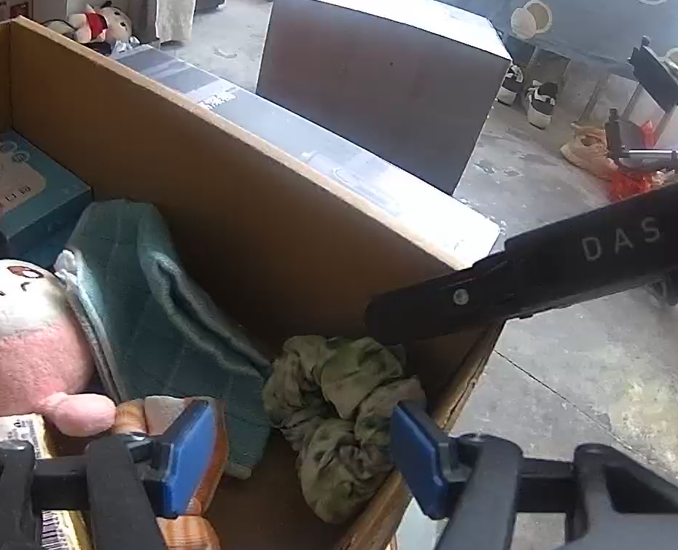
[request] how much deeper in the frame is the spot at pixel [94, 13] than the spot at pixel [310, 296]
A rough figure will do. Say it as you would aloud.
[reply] one hundred seven centimetres
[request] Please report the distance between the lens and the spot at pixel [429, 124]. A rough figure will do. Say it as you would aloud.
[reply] one hundred thirty-one centimetres
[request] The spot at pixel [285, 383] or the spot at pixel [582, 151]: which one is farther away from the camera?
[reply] the spot at pixel [582, 151]
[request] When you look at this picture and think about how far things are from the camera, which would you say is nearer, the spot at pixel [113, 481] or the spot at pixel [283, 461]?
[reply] the spot at pixel [113, 481]
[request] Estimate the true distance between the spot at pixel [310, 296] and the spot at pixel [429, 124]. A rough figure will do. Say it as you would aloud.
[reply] one hundred twelve centimetres
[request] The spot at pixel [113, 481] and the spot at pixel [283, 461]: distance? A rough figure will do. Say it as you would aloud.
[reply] nineteen centimetres
